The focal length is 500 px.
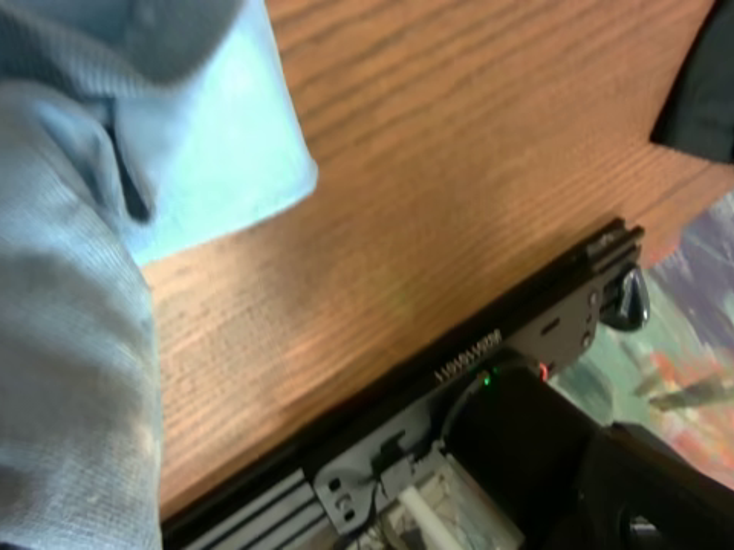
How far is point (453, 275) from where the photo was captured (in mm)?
258

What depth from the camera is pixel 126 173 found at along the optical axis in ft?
0.445

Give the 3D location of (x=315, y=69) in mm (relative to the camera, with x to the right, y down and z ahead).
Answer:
(-17, -68, 163)

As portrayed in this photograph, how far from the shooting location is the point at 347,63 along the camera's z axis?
16.9cm

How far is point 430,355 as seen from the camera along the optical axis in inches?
9.94

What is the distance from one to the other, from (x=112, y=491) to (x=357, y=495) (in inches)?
7.28

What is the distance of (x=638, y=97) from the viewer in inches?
10.86

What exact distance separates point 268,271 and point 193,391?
59mm

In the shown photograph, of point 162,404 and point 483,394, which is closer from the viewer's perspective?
point 162,404

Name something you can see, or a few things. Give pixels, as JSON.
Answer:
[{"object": "blue cloth", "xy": [5, 306]}]

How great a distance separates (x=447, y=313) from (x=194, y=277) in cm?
13.6

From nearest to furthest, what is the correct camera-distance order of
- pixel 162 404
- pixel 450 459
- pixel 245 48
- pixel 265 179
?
pixel 245 48
pixel 265 179
pixel 162 404
pixel 450 459

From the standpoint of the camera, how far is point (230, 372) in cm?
20.4

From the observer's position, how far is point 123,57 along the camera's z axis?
0.413 feet

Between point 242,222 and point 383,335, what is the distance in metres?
0.108

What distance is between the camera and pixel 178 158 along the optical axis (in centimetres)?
14.0

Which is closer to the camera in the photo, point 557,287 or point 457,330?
point 457,330

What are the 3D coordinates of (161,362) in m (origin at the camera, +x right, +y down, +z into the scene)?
(-0.077, 0.033, 0.183)
